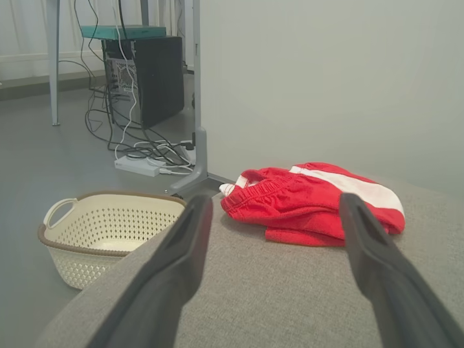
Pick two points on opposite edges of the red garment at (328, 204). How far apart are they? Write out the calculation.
Real size ≈ 20.7 cm
Edge pixels: (221, 204), (400, 204)
Apparent size = 400 - 221 = 179 px
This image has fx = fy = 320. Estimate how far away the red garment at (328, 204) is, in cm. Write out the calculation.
Depth = focal length × real size / apparent size = 320 × 20.7 / 179 = 37.0 cm
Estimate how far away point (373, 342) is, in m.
0.242
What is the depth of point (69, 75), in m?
1.871
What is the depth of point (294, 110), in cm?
88.5
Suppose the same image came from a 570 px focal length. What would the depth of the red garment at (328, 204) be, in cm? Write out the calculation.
Depth = focal length × real size / apparent size = 570 × 20.7 / 179 = 65.9 cm
